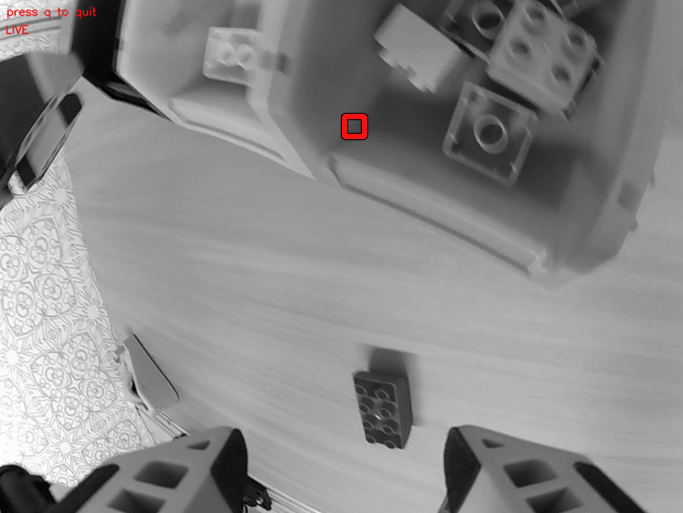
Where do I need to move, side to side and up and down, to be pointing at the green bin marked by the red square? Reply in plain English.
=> In its own frame, the gripper should go toward the green bin marked by the red square by 0 mm to the left and 63 mm up.
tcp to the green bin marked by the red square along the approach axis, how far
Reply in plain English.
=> Looking down the gripper's axis, the fingertips are behind the green bin marked by the red square by 111 mm.
